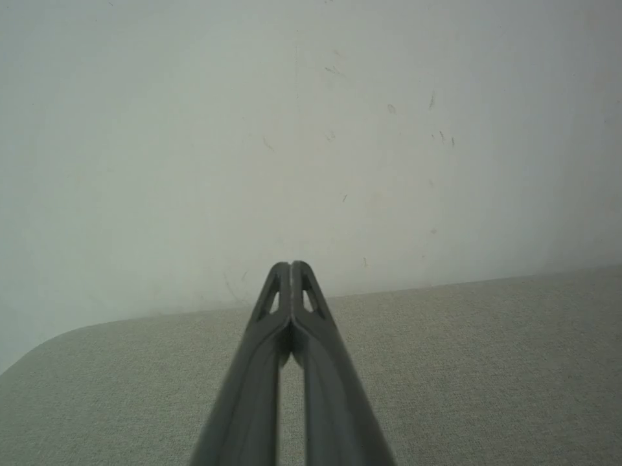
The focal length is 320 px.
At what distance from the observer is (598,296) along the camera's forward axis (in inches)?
14.46

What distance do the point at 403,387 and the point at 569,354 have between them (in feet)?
0.523

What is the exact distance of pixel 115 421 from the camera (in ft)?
1.007

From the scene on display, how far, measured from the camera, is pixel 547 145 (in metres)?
0.536

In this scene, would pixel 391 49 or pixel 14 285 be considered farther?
pixel 14 285

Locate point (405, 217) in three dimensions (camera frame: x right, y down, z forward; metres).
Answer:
(0.168, -0.027, 0.570)

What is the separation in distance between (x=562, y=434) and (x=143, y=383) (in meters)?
0.391

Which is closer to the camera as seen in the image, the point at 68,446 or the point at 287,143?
the point at 68,446

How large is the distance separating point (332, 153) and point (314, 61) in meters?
0.140

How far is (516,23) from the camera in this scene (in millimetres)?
465

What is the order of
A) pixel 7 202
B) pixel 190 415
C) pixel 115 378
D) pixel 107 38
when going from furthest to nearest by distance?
pixel 7 202, pixel 107 38, pixel 115 378, pixel 190 415

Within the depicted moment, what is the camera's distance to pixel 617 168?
0.559 meters

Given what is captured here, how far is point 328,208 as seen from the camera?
554 mm

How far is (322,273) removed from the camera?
603mm

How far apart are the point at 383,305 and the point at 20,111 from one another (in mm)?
616

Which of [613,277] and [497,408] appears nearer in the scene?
[497,408]

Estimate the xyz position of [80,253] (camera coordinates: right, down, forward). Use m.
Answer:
(-0.416, 0.037, 0.559)

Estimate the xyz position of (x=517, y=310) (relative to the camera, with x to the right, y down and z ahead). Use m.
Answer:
(0.239, 0.091, 0.372)

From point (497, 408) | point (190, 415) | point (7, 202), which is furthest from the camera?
point (7, 202)

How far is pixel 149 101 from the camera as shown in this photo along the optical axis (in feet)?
1.527

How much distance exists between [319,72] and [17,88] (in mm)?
457

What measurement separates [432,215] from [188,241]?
43.7 centimetres

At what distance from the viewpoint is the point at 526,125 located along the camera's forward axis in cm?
52.2
